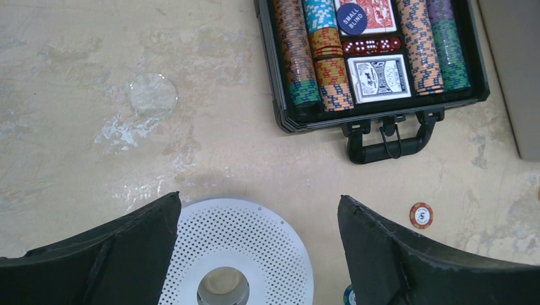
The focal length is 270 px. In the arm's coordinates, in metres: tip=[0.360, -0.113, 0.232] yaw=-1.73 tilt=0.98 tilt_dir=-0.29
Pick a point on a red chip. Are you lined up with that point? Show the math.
Red chip: at (420, 215)
Going straight down, the gripper lands at: (235, 193)
Error right in the image ≈ 0.280 m
Error up in the image ≈ -0.034 m
Image right, in the arm's axes = (cos(yaw), sin(yaw)) = (cos(-1.73), sin(-1.73)) = (-0.159, -0.987)
Image up, in the arm's axes = (-sin(yaw), cos(yaw)) = (0.987, -0.159)
Move = error right × image right + error up × image up = 0.280 × (-0.159, -0.987) + (-0.034) × (0.987, -0.159) = (-0.078, -0.271) m
New position = tip + move = (0.360, -0.113) + (-0.078, -0.271) = (0.282, -0.384) m
Distance to move = √((-0.078)² + (-0.271)²) = 0.282 m
Lined up (within 0.02 m)? 0.282 ≥ 0.02, so no
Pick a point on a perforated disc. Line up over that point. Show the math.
Perforated disc: at (245, 238)
Going straight down, the gripper lands at: (235, 193)
Error right in the image ≈ 0.008 m
Error up in the image ≈ -0.047 m
Image right, in the arm's axes = (cos(yaw), sin(yaw)) = (cos(-1.73), sin(-1.73)) = (-0.159, -0.987)
Image up, in the arm's axes = (-sin(yaw), cos(yaw)) = (0.987, -0.159)
Move = error right × image right + error up × image up = 0.008 × (-0.159, -0.987) + (-0.047) × (0.987, -0.159) = (-0.048, 0.000) m
New position = tip + move = (0.360, -0.113) + (-0.048, 0.000) = (0.312, -0.113) m
Distance to move = √((-0.048)² + 0.000²) = 0.048 m
Lined up already (within 0.02 m)? 0.048 ≥ 0.02, so no
